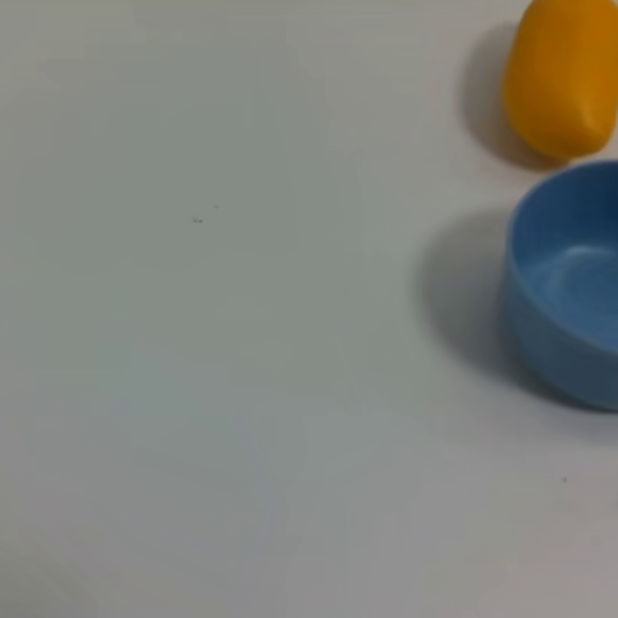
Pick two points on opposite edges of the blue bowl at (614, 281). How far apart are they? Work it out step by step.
Actual span: about 11.6 cm
Edge pixels: (605, 160), (605, 409)
Apparent span = 409 - 160 = 249 px
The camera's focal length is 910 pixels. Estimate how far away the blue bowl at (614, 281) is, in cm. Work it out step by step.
Depth = focal length * actual span / apparent span = 910 * 11.6 / 249 = 42.4 cm
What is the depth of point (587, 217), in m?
0.450
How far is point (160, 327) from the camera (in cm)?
45.1
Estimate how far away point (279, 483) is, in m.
0.399
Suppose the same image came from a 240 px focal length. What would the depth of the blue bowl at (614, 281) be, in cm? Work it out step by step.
Depth = focal length * actual span / apparent span = 240 * 11.6 / 249 = 11.2 cm
